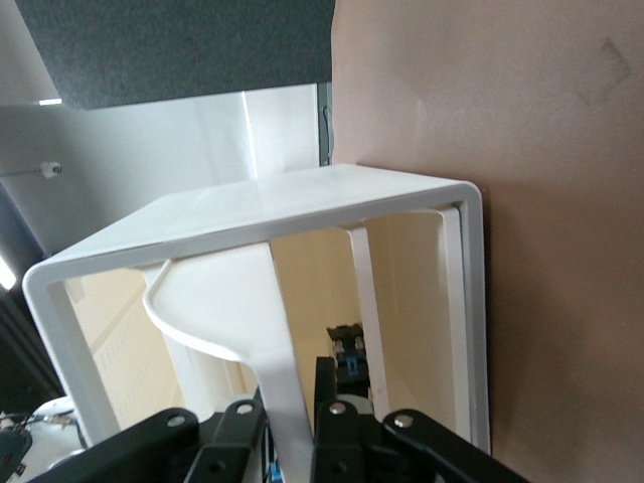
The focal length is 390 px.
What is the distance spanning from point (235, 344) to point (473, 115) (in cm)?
23.2

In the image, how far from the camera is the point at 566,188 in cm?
20.1

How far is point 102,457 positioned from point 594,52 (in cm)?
23.6

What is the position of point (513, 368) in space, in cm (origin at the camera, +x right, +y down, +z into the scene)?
(13.3, 8.7, 27.4)

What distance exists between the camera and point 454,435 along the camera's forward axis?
0.347 ft

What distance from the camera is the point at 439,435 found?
105 millimetres

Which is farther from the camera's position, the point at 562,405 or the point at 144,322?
the point at 144,322

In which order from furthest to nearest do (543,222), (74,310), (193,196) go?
(193,196) > (74,310) > (543,222)

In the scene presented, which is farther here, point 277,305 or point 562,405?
point 562,405

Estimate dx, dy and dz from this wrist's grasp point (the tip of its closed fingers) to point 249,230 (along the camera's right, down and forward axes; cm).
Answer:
(-3.7, -7.2, 7.9)

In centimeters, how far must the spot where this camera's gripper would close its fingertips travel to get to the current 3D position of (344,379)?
17.3

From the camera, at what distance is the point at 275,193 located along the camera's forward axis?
1.202 ft

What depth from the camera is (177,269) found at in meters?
0.21

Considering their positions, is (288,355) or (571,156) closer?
(288,355)

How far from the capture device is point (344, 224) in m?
0.26

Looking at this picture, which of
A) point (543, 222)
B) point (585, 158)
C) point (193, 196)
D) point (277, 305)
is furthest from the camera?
point (193, 196)

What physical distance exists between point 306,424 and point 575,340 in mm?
171

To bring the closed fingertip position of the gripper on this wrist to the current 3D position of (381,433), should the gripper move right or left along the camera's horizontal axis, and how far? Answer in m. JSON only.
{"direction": "right", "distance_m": 0.027}

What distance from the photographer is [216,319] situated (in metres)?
0.15

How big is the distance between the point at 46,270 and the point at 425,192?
239mm

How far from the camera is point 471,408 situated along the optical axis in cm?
31.3

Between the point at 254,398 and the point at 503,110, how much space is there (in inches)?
8.67

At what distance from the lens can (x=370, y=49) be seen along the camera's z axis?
0.45 meters

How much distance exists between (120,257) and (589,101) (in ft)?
0.87

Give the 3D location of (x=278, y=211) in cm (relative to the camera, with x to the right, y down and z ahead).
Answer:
(-3.2, -2.3, 26.7)

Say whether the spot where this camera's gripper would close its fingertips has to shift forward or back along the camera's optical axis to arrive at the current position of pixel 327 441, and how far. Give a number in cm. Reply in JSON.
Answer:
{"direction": "back", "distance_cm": 6.4}

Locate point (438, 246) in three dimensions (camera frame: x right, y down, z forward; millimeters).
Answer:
(88, 0, 304)
